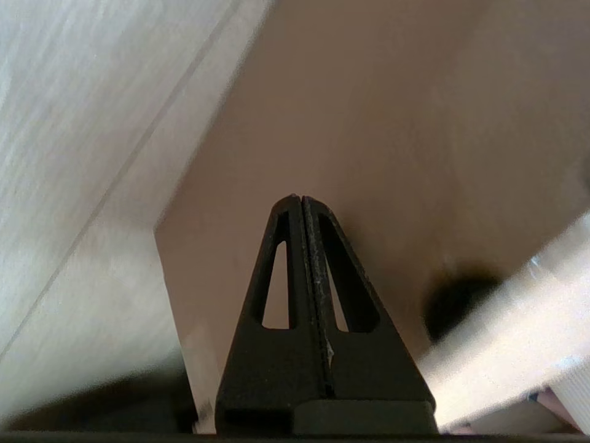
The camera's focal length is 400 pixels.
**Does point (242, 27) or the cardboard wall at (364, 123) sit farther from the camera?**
point (242, 27)

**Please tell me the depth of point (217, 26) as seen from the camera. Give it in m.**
0.181 metres

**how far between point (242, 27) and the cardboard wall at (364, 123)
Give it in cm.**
9.7 centimetres

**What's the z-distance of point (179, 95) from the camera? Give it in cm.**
19.9 centimetres

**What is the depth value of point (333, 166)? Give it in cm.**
13.8 centimetres

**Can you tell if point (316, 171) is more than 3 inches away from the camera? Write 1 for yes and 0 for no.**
1

